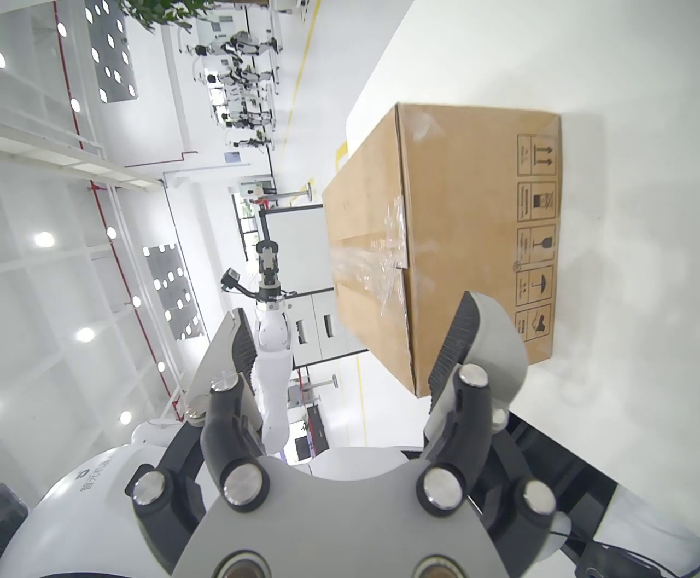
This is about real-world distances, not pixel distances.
How distant is the point at <611, 244> from the point at <352, 57>?
Answer:
242.9 centimetres
I need to know which of the point at <553, 459> and the point at <338, 75> is farther from the camera.
Answer:
the point at <338, 75>
How far off is the point at <352, 57> from whoever took this picture?
Answer:
188.7 centimetres
Find the distance between the point at <611, 244> and the camera.
Answer:
20.8 centimetres
The point at <594, 397> — depth?
Answer:
24.6 centimetres
